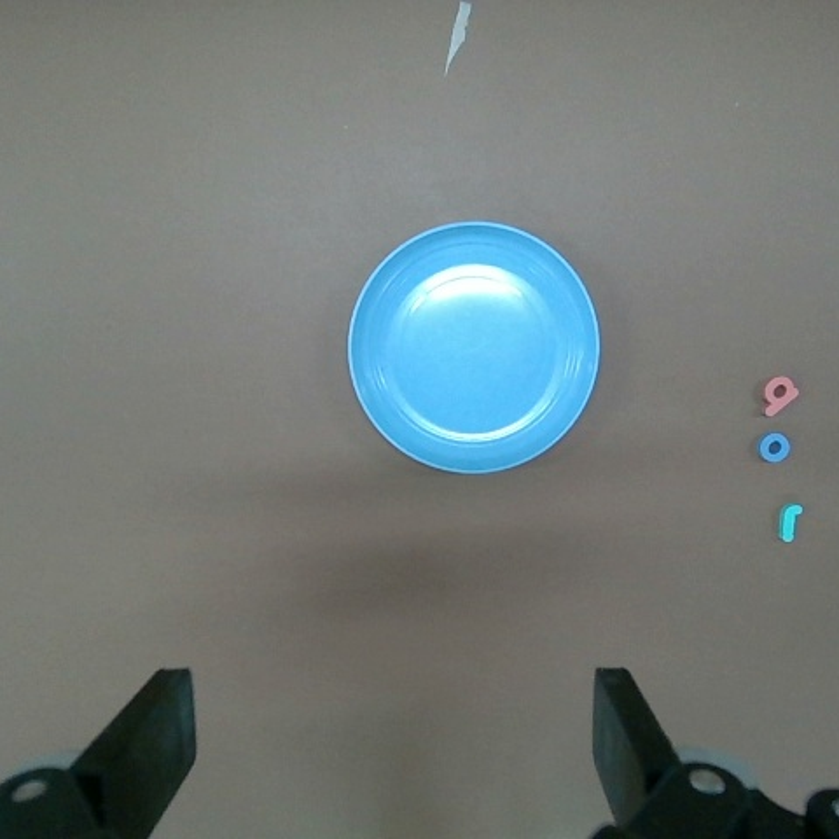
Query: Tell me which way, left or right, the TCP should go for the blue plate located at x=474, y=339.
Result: Confirmed: right.
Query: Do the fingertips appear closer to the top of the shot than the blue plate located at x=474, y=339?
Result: No.
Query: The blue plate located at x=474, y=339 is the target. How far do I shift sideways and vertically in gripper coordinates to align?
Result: It's 3.9 cm right and 9.9 cm up.
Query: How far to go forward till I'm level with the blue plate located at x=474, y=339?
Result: 39.8 cm forward.
